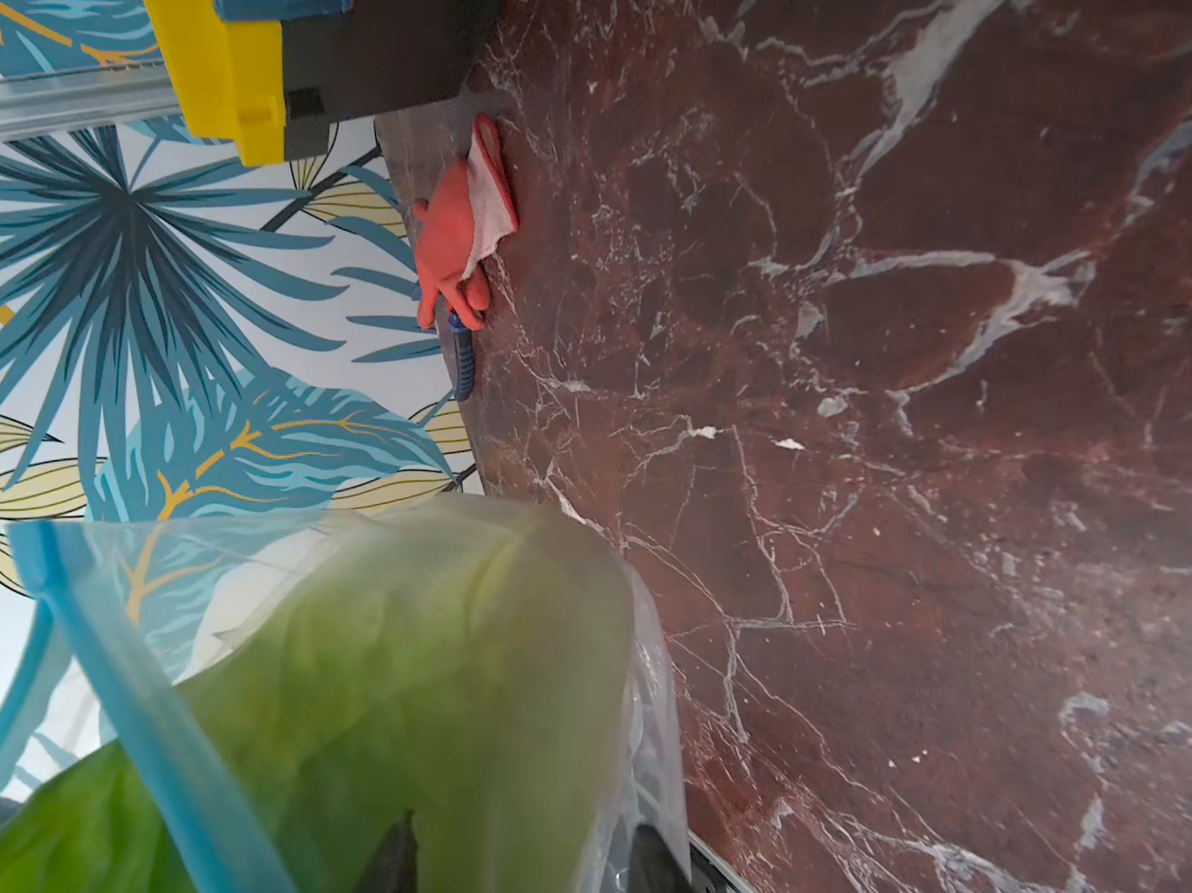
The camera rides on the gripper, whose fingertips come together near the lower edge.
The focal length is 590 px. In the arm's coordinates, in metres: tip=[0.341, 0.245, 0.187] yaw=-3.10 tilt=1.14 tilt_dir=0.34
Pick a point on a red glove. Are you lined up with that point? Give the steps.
Red glove: at (445, 213)
Where the gripper would land if lowered vertically: (1142, 515)
Offset right in the picture: about -0.422 m
Offset up in the picture: about -0.040 m (as if seen from straight overhead; perspective puts the point's pixel above the landing spot)
Picture right, in the arm's axes = (cos(yaw), sin(yaw)) = (cos(-3.10), sin(-3.10)) = (-0.999, -0.042)
Picture up, in the arm's axes = (-sin(yaw), cos(yaw)) = (0.042, -0.999)
Move = offset right * picture right + offset up * picture up = -0.422 * (-0.999, -0.042) + (-0.040) * (0.042, -0.999) = (0.420, 0.058) m
New position = tip + move = (0.341, 0.245) + (0.420, 0.058) = (0.761, 0.303) m
Distance to move = sqrt(0.420^2 + 0.058^2) = 0.424 m
Lined up (within 0.02 m)? 0.424 >= 0.02, so no
